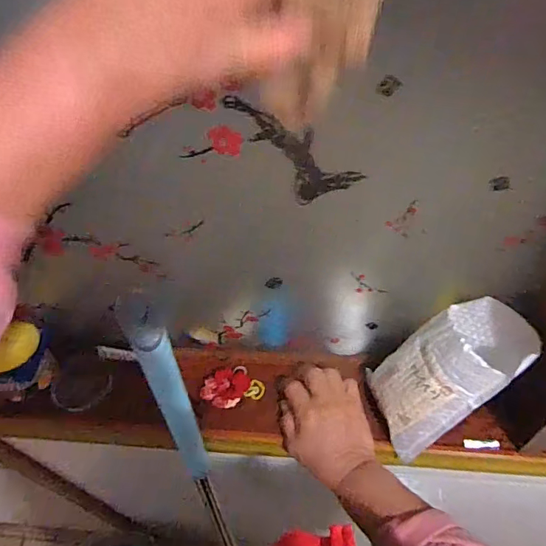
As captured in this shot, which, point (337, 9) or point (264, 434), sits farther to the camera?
point (264, 434)

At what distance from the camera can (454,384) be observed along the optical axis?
494mm

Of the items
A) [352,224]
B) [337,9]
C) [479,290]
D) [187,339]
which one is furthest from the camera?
[187,339]

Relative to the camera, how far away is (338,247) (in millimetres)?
597

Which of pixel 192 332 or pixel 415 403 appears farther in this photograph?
pixel 192 332

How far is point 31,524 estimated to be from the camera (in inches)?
58.18

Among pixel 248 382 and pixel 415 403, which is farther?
pixel 248 382

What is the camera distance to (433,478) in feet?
4.559

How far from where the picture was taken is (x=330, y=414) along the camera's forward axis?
21.62 inches

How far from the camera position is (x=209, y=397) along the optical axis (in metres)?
0.611

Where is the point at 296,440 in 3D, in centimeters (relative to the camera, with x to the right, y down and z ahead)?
(2.8, 20.4, 55.9)

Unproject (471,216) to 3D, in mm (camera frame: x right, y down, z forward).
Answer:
(221, -63, 510)

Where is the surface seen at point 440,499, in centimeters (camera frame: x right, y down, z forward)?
(50.2, 67.9, 137.1)

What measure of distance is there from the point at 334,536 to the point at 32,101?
0.279 metres

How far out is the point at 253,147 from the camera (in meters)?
0.593

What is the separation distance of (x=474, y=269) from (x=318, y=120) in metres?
0.281

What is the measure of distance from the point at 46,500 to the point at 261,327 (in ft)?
4.338

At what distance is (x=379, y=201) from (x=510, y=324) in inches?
7.94

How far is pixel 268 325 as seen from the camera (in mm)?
631

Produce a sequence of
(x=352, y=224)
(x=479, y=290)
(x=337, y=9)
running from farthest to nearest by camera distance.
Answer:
(x=352, y=224) > (x=479, y=290) > (x=337, y=9)

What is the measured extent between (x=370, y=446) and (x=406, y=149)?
0.350 m

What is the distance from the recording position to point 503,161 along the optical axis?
0.465m

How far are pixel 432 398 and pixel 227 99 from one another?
1.244ft
